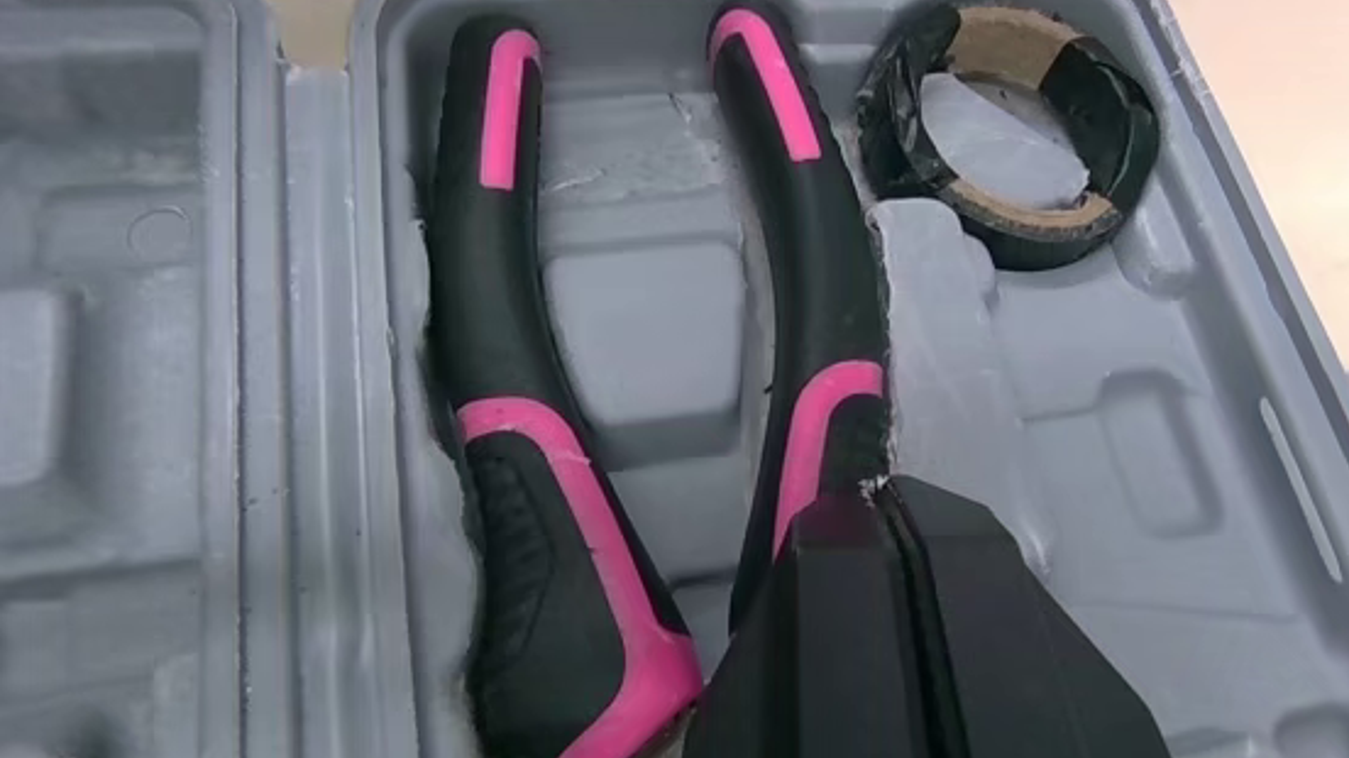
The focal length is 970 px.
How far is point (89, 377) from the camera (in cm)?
11.3
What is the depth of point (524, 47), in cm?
13.1
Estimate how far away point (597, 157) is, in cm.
13.9
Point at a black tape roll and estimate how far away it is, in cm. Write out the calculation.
Pixel: (1010, 45)
Opposite edges: (879, 54), (1134, 203)
Apparent span = √((1134 − 879)² + (203 − 54)²) = 295 px
Physical span ≈ 4.4 cm
Distance from the camera = focal length × physical span ÷ apparent span = 970 × 4.4 ÷ 295 = 14.5 cm
